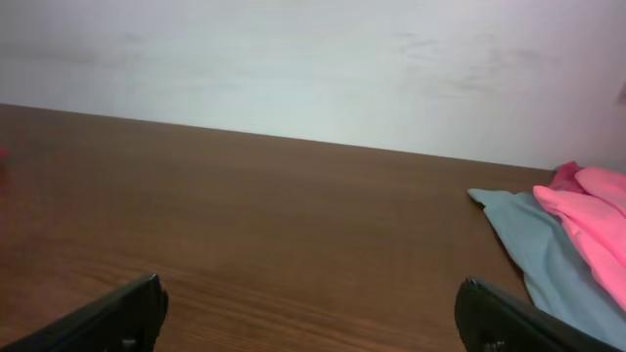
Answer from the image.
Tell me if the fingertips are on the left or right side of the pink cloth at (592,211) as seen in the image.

Left

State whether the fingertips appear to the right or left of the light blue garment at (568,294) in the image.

Left

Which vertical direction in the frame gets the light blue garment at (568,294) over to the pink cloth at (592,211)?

Up

